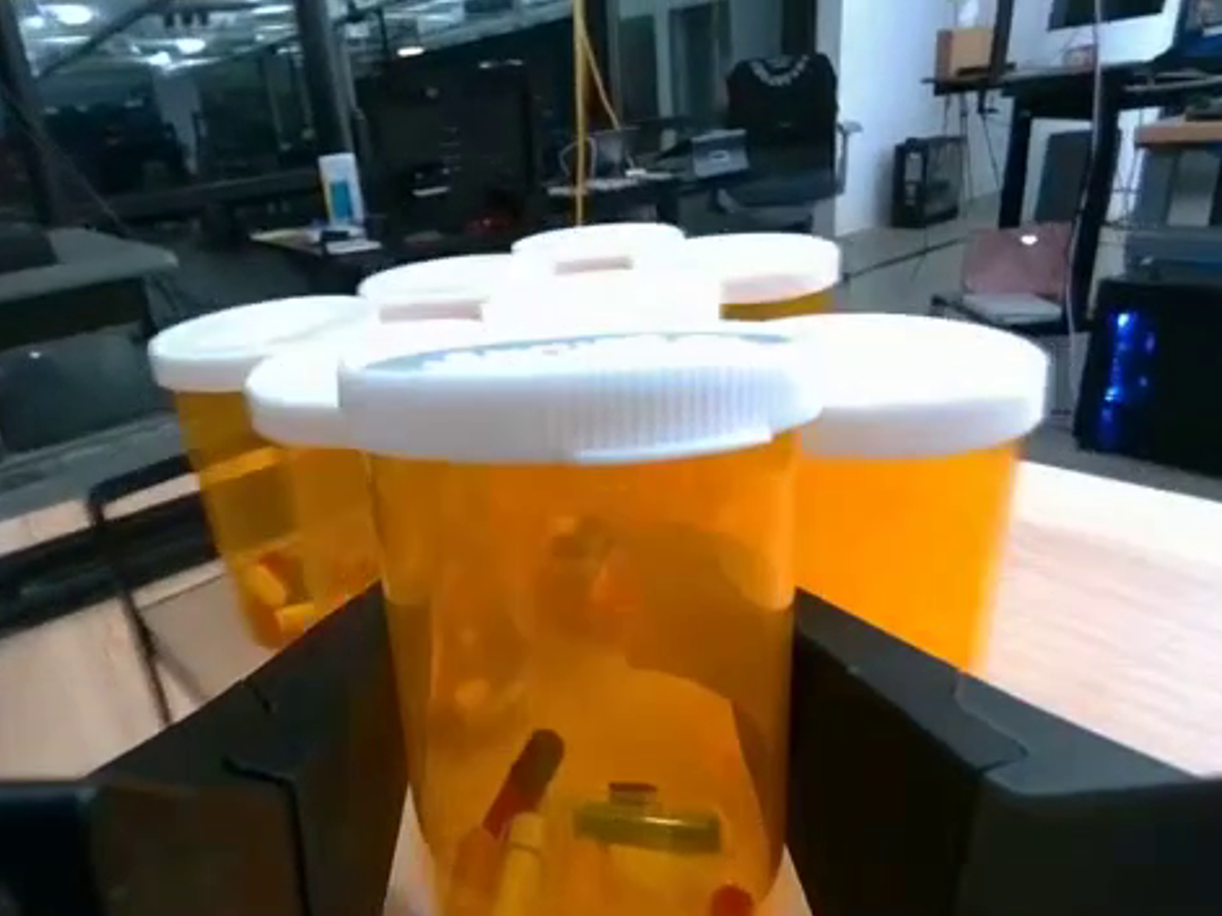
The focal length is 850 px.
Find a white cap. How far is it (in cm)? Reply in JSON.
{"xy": [211, 351], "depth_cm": 15.4}
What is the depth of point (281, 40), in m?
3.287
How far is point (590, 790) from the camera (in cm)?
8.0
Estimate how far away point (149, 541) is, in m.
0.534
